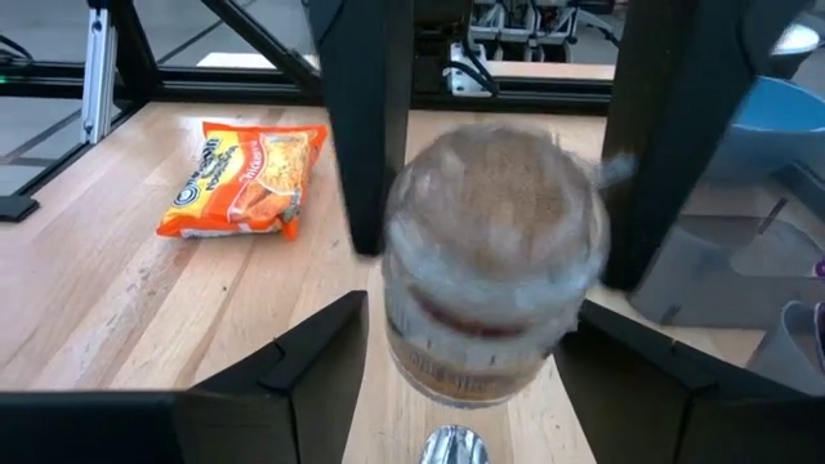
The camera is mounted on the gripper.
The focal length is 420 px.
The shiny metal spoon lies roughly 12.2 centimetres from the fingertips.
